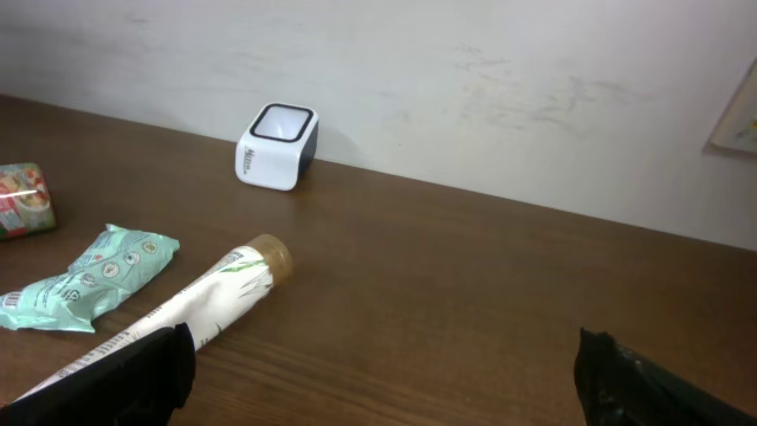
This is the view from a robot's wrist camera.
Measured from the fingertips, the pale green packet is 24.4 cm away.
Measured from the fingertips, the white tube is 22.5 cm away.
